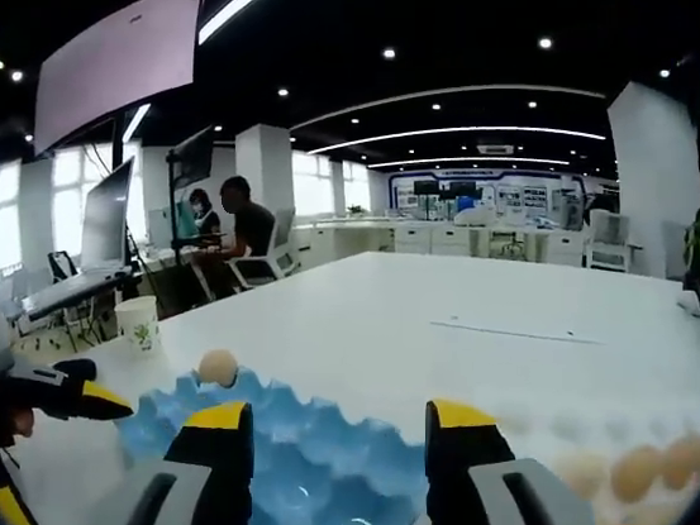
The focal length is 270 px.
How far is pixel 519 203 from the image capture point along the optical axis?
18.174ft

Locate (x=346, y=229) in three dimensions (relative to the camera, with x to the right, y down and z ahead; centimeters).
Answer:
(-4.7, -42.4, 343.3)

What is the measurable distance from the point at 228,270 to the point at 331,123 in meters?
3.991

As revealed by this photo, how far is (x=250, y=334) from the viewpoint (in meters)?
0.392

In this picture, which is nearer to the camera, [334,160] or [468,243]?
[468,243]

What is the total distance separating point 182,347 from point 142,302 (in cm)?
9.6

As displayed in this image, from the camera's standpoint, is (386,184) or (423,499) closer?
(423,499)

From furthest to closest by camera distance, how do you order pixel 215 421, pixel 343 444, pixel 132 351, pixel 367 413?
pixel 132 351
pixel 367 413
pixel 343 444
pixel 215 421

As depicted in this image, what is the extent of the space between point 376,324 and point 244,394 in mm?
250

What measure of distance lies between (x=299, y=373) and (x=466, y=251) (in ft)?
8.084

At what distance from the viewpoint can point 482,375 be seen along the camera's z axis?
252 millimetres

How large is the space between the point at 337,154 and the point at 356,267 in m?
5.758

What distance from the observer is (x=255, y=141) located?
3919 mm

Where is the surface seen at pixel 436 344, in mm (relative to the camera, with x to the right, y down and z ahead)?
(116, 108, 333)

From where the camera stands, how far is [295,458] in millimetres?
132

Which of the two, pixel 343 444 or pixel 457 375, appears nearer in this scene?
pixel 343 444

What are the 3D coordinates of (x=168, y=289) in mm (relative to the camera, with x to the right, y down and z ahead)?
(-1409, 186, 1740)

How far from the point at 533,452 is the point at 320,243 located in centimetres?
328.6

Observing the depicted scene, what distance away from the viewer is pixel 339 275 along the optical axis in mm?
756

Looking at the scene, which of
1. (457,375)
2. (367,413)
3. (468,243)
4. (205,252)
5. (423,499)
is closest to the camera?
(423,499)

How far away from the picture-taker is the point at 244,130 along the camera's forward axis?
3992 mm

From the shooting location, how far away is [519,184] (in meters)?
5.458

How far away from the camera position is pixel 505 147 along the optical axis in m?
5.223
